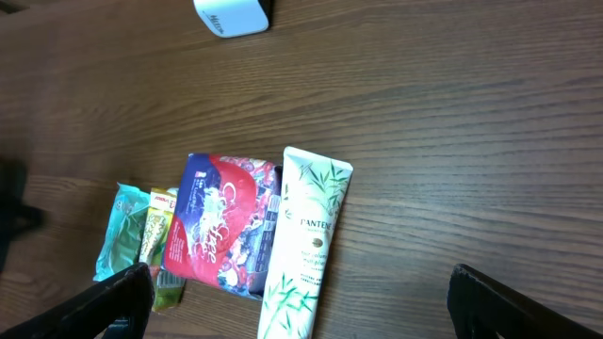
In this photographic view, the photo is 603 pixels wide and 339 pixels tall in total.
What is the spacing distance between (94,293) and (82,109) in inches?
22.73

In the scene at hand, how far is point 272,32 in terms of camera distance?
1.320ft

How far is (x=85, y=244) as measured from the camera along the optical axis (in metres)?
0.452

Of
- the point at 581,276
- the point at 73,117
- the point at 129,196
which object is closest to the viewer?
the point at 581,276

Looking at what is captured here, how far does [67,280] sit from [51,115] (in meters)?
0.309

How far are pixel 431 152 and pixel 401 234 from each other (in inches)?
3.31

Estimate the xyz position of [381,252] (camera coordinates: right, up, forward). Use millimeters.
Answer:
(79, -81, 293)

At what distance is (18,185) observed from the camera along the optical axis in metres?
0.552

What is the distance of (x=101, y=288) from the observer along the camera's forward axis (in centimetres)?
7.4

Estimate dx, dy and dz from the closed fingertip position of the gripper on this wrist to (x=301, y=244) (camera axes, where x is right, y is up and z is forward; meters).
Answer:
(0.002, -0.034, 0.181)

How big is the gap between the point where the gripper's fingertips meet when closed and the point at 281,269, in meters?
0.194

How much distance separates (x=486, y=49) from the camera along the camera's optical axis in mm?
296

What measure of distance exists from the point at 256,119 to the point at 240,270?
0.185 meters

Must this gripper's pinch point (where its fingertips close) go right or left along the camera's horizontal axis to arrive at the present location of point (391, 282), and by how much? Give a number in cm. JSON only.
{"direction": "right", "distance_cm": 8.7}

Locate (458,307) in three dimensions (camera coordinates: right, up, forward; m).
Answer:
(0.047, -0.041, 0.088)

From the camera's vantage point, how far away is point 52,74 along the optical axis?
591 millimetres

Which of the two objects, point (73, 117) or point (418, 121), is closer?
point (418, 121)

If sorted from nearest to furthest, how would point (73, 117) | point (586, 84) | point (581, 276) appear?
1. point (581, 276)
2. point (586, 84)
3. point (73, 117)

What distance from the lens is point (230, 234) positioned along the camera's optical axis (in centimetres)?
29.1

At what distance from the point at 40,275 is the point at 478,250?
0.609m

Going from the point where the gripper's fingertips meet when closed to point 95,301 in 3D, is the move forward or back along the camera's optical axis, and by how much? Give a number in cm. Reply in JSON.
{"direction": "back", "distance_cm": 2.5}

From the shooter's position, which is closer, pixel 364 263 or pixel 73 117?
pixel 364 263

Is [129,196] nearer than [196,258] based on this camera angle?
No

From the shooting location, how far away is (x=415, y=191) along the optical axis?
29.3cm

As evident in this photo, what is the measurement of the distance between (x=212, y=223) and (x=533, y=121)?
0.309 m

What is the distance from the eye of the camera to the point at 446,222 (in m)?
0.277

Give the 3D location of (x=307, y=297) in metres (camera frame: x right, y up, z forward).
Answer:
(0.008, -0.113, 0.266)
